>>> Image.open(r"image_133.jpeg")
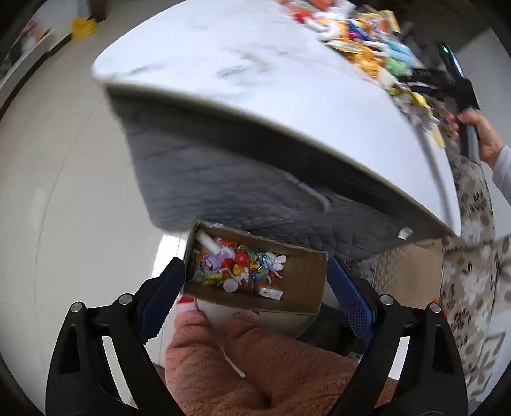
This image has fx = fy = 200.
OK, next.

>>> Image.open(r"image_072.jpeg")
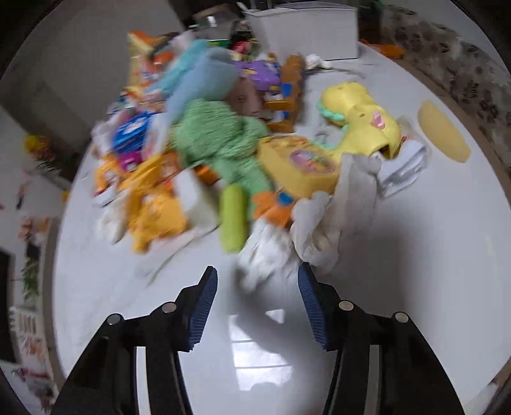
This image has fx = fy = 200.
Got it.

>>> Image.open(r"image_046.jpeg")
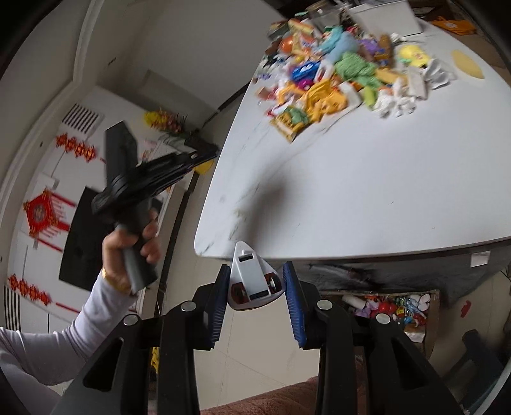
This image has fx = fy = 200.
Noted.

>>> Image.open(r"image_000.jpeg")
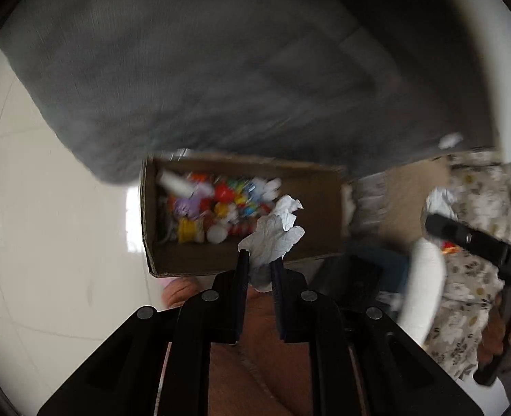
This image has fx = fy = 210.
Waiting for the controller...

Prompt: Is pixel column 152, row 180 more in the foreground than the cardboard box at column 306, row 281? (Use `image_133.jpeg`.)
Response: yes

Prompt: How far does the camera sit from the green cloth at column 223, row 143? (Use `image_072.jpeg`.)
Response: 13.6 centimeters

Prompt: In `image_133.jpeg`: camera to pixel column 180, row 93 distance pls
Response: 14.1 centimeters

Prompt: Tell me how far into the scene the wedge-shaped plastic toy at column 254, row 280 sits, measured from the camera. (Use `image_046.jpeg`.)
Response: 11.3 centimeters

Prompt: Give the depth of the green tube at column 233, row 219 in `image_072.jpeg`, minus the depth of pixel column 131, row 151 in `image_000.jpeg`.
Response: -16.9 centimeters

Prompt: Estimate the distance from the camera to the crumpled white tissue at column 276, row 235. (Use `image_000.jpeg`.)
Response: 13.3 centimeters

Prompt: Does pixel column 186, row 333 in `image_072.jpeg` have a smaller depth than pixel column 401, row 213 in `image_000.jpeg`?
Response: yes

